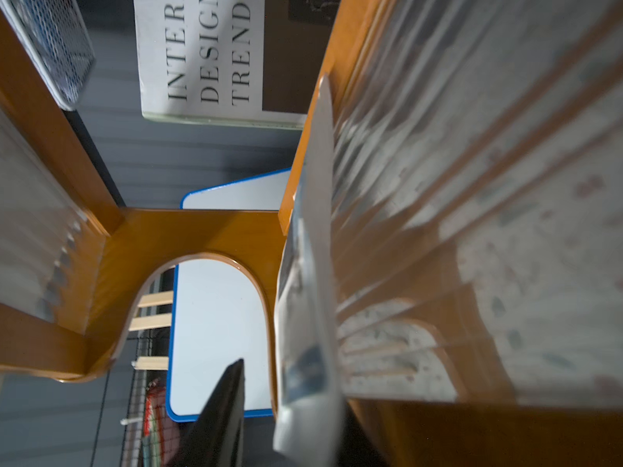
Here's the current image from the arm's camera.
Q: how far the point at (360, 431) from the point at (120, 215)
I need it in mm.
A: about 194 mm
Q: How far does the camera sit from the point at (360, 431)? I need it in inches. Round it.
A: about 3 in
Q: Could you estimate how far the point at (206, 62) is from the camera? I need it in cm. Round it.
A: about 20 cm
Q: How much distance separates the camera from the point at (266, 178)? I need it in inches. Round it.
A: about 15 in
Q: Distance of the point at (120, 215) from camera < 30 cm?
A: yes
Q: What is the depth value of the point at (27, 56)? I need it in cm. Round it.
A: about 9 cm
